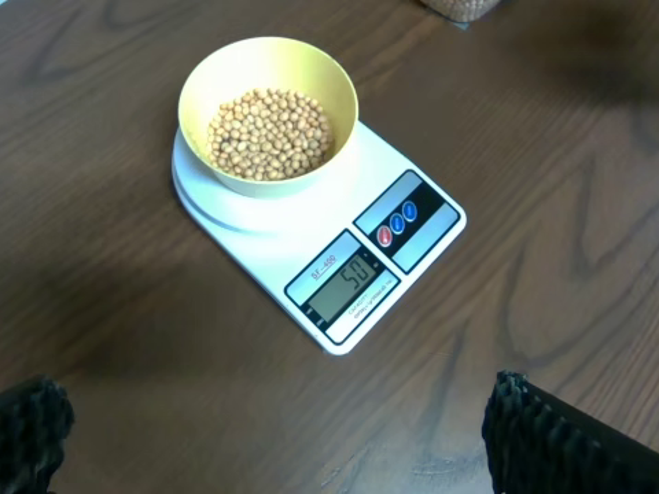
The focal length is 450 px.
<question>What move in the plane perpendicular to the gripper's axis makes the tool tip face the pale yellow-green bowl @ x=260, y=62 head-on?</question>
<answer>left by 15 mm, up by 50 mm</answer>
